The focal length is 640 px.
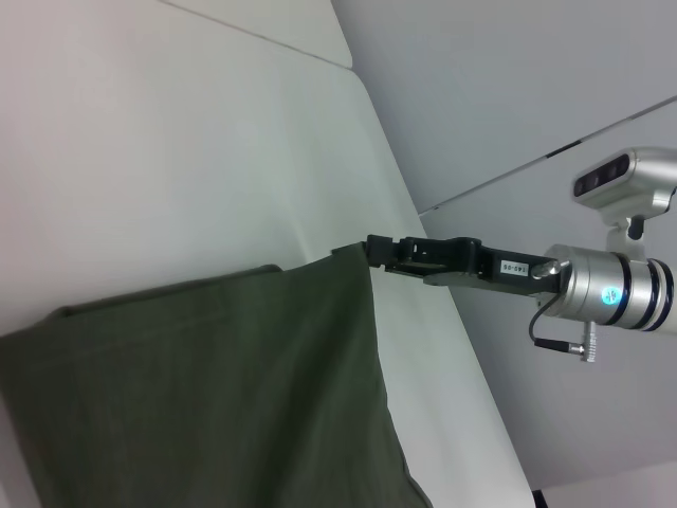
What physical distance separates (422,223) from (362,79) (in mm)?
205

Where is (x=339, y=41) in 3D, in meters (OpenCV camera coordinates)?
(0.009, -0.269, 0.808)

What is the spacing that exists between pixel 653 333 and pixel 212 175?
0.53 meters

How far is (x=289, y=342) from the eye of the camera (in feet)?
1.29

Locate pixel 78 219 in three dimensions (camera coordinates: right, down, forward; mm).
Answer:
(-137, -21, 353)

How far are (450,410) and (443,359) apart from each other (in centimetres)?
5.9

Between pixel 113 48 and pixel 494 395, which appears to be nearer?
pixel 113 48

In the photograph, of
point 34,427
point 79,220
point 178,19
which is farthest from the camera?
point 178,19

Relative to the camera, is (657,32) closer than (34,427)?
No

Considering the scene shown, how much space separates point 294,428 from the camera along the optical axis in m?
0.37

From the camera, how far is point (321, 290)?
43.6cm

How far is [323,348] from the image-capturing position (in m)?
0.42

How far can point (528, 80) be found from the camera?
0.75 metres

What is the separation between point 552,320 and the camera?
0.77 m

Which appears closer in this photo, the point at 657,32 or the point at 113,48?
the point at 113,48

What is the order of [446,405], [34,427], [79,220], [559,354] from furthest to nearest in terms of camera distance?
[559,354], [446,405], [79,220], [34,427]

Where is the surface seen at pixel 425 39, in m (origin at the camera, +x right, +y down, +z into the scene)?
(0.116, -0.270, 0.803)

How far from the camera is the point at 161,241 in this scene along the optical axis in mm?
399

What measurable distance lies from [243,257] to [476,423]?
1.239ft

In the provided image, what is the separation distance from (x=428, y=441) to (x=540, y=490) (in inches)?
12.23

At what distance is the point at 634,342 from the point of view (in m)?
0.74

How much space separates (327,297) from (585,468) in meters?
0.51

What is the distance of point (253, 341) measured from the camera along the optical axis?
0.37 metres
